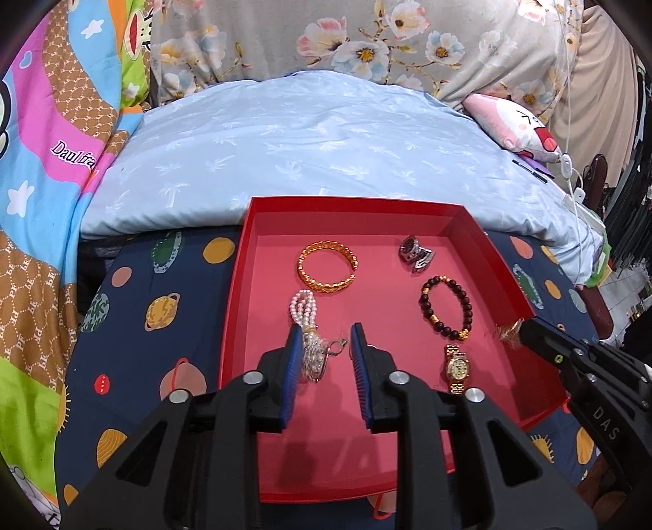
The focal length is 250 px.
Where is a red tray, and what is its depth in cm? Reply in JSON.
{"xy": [469, 228], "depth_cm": 25.1}
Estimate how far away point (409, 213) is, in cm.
26.3
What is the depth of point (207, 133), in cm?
37.8
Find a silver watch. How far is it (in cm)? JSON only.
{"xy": [417, 253], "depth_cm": 24.6}
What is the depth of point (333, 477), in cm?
12.0
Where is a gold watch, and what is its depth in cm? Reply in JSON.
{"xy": [457, 367], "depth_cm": 16.7}
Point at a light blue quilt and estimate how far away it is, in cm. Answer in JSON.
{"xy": [306, 155], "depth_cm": 33.2}
